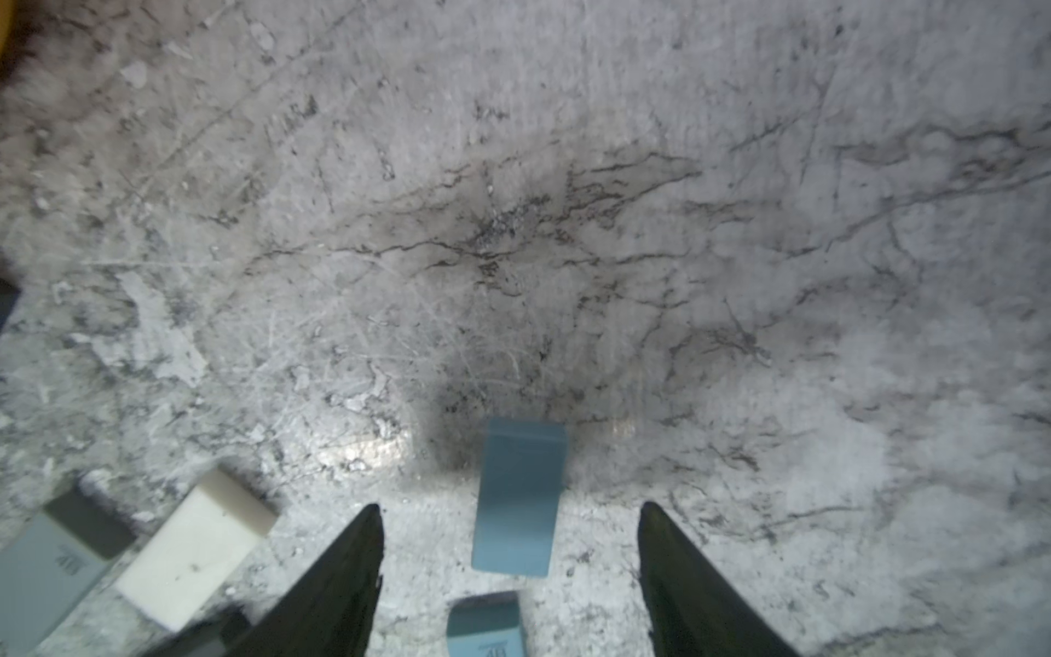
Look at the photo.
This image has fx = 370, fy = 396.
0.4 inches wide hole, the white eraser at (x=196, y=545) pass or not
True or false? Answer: false
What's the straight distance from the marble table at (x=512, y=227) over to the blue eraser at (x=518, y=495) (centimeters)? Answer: Just about 7.5 centimeters.
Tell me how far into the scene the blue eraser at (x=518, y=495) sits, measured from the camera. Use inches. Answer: Estimated at 4.4 inches.
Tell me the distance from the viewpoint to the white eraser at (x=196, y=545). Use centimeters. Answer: That's 11.3 centimeters.
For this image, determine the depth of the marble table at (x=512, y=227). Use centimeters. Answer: Roughly 10.9 centimeters.
